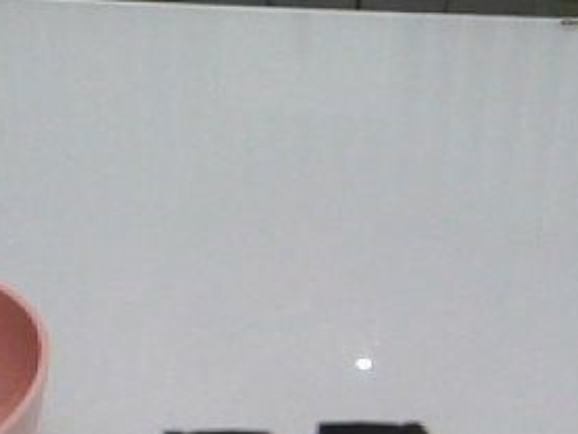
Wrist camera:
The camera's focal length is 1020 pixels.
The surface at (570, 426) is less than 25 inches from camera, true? Yes.
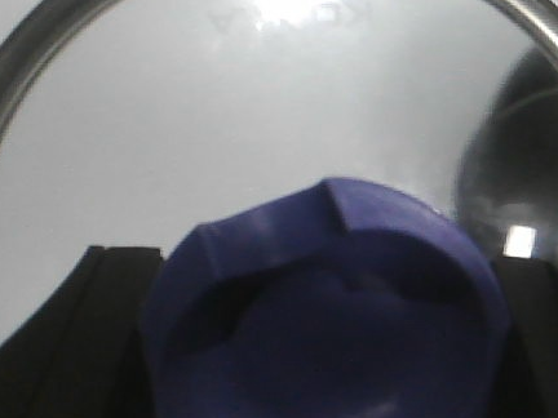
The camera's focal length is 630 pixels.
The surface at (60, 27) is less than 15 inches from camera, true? Yes.
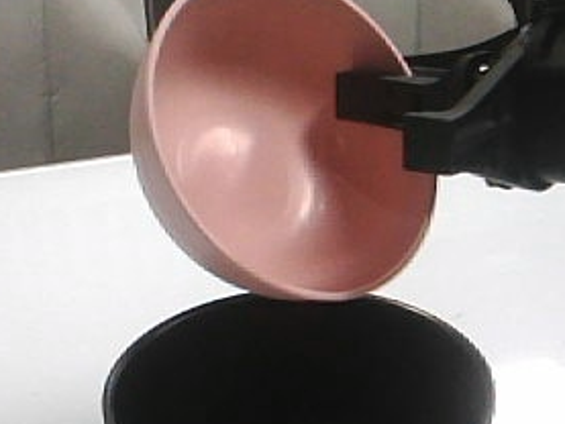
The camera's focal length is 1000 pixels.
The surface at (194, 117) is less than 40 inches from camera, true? Yes.
